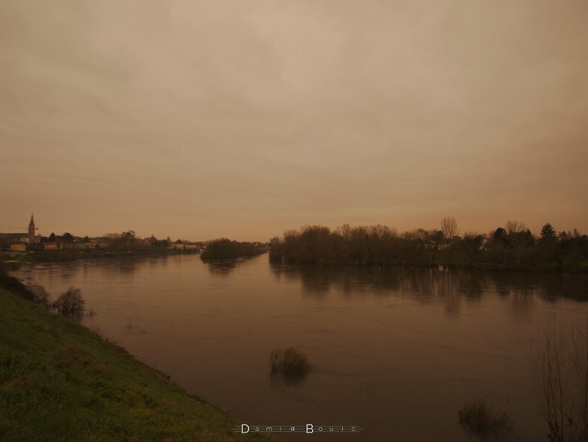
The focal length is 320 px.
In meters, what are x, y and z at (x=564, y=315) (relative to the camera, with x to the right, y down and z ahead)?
(16.36, 5.70, 19.19)

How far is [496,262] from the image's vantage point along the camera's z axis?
156 ft

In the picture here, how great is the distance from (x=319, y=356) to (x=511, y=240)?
50.9m

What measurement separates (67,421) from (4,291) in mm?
16364

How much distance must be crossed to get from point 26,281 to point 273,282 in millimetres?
24199

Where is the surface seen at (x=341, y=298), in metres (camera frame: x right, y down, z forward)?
(3.77, 6.16, 25.23)

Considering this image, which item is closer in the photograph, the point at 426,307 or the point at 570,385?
the point at 570,385

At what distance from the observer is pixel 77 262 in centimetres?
6241

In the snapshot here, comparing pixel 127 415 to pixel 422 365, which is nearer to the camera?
pixel 127 415

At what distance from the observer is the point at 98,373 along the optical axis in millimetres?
7160

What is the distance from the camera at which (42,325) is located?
10443 mm

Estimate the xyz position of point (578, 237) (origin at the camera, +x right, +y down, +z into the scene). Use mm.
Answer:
(37907, 2310, 42405)

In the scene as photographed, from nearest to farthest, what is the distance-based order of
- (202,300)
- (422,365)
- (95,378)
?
1. (95,378)
2. (422,365)
3. (202,300)

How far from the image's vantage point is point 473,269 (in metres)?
47.6

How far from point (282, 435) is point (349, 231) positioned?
2613 inches

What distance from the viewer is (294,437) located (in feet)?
26.4

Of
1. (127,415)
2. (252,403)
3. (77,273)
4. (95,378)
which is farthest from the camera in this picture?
(77,273)

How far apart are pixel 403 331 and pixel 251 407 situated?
985cm

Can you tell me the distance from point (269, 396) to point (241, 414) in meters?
1.22

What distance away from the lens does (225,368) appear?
12060mm

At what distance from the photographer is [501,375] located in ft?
36.8

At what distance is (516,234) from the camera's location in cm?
4891

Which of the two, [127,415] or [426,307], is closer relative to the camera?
[127,415]
